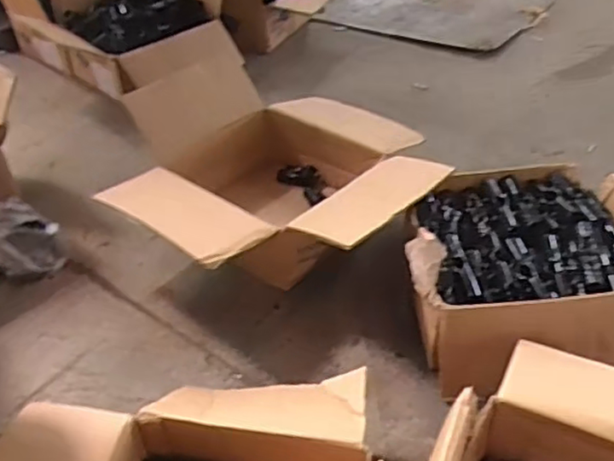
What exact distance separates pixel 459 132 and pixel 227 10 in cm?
71.4

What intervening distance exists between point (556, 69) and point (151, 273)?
3.668 feet

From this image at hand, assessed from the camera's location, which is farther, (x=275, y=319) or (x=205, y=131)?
(x=205, y=131)

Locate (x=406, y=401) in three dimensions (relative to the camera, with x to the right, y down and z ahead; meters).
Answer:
(0.137, 0.236, 0.878)

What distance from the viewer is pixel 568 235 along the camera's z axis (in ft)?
3.140

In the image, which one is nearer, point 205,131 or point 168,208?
point 168,208

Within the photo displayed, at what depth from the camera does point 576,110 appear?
1.458m

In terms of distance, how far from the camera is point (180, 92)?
4.025ft

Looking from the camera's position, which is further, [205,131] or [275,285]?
[205,131]

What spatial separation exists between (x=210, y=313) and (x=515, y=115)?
2.788 ft

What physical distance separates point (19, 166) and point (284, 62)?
73.7cm

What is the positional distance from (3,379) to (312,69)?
1.099 meters

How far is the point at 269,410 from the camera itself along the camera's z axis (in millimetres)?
756

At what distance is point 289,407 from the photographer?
763 millimetres

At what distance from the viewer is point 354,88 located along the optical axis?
1.596 meters

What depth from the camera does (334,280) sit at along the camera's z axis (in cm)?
106.3

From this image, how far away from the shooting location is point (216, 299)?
1.067 meters

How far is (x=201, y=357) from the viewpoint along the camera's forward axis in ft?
3.159

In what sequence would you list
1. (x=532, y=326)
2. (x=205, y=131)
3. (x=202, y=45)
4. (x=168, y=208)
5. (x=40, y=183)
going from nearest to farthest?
(x=532, y=326)
(x=168, y=208)
(x=205, y=131)
(x=40, y=183)
(x=202, y=45)

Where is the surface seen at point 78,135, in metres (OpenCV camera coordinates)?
(-0.524, -0.217, 1.453)

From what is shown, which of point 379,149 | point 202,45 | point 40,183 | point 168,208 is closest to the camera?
point 168,208

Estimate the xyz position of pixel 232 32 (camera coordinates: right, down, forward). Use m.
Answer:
(-0.200, -0.528, 1.698)

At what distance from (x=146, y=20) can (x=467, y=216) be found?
1.091 m
